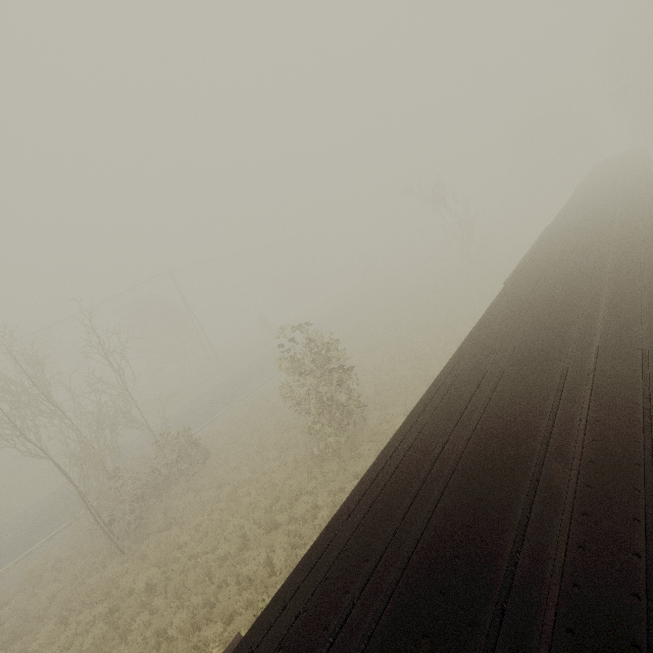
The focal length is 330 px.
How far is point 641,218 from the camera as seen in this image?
33.2 ft

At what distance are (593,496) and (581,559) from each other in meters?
0.67

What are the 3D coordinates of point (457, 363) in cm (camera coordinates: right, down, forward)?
(261, 74, 651)

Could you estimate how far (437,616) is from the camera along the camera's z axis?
2.60 meters

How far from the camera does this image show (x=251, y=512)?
13055 millimetres

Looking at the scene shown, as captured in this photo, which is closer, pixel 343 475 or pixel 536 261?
pixel 536 261

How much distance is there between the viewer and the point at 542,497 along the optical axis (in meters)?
3.19

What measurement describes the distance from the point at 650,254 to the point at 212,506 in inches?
678

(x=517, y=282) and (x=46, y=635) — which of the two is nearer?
(x=517, y=282)

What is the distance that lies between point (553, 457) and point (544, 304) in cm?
452

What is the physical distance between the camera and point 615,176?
18.4 meters

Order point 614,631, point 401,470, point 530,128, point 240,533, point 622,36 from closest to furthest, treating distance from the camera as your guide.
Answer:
point 614,631, point 401,470, point 240,533, point 622,36, point 530,128

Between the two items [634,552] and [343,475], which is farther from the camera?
[343,475]

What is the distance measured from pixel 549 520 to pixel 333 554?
7.28 feet

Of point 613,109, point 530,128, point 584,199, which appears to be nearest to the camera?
point 584,199

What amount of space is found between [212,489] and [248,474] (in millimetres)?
1650

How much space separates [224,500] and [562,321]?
46.7ft

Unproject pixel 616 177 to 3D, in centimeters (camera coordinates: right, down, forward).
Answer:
(1603, -825, 1803)

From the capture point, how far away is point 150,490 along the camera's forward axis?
16.5 meters

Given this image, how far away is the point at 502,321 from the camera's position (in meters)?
7.24

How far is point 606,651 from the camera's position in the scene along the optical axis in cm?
215

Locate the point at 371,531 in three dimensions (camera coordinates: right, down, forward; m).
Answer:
(0.51, 2.30, 3.67)
